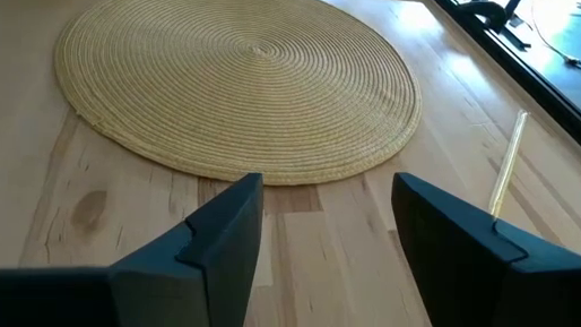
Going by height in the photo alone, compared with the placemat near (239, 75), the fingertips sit lower.
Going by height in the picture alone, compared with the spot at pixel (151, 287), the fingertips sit higher.
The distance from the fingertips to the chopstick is 29 cm.
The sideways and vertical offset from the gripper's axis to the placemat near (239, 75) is 7 cm to the left and 2 cm down.
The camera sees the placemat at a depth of 34 cm.
